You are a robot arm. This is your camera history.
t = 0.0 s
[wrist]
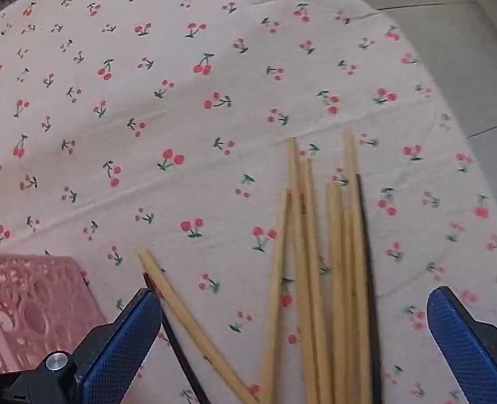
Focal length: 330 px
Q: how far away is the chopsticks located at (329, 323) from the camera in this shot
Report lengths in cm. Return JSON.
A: {"result_cm": 18.4}
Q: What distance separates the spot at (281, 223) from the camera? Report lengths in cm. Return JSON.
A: {"result_cm": 19.6}
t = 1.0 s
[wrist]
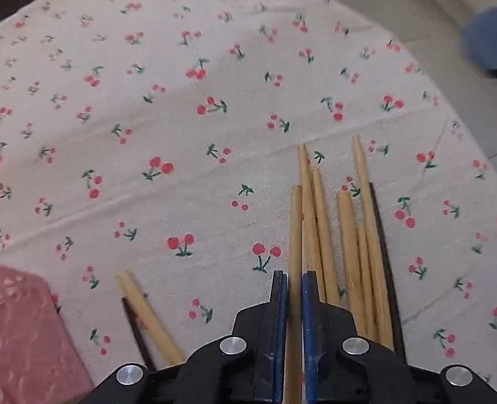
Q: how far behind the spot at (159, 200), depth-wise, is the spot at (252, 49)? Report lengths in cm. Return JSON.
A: {"result_cm": 2.9}
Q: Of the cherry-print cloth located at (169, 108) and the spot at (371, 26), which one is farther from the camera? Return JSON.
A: {"result": "spot at (371, 26)"}
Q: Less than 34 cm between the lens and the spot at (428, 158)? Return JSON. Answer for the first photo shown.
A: {"result": true}
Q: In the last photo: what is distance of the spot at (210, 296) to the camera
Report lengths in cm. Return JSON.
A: {"result_cm": 15.8}
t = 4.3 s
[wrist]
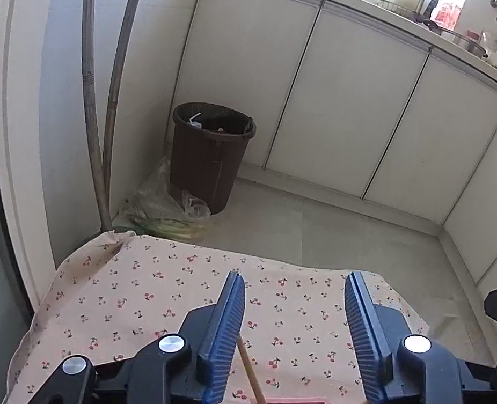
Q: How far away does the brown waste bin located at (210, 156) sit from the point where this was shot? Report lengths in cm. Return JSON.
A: {"result_cm": 93.7}
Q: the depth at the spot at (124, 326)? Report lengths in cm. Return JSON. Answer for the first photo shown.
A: {"result_cm": 8.8}
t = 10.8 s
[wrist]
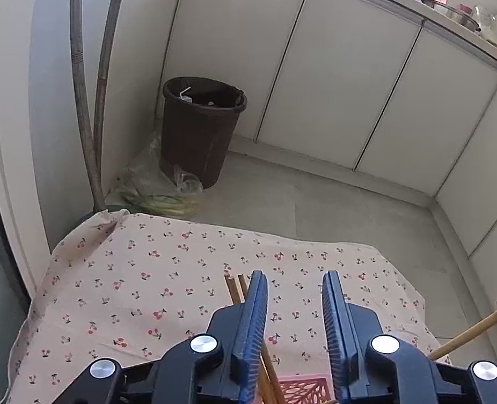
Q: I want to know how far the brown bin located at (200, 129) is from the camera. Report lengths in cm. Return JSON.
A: {"result_cm": 91.3}
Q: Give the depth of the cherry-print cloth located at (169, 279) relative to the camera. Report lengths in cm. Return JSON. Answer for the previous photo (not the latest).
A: {"result_cm": 48.4}
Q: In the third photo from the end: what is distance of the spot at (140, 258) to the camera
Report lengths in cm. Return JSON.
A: {"result_cm": 16.5}
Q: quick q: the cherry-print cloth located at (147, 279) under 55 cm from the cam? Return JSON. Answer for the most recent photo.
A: {"result": true}
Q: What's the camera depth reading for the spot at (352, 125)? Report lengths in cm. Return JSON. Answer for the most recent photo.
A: {"result_cm": 115.0}
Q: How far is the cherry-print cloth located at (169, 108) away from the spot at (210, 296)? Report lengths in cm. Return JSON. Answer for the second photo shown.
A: {"result_cm": 11.0}
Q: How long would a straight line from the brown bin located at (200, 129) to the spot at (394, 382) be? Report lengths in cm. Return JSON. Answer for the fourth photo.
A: {"result_cm": 90.2}
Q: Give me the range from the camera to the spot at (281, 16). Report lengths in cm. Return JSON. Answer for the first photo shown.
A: {"result_cm": 21.8}
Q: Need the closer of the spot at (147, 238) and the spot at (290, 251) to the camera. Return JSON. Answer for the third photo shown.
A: {"result": "spot at (147, 238)"}
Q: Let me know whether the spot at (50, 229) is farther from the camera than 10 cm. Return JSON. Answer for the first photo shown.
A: {"result": true}
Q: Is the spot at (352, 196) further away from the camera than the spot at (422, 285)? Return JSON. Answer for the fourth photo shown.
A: {"result": true}
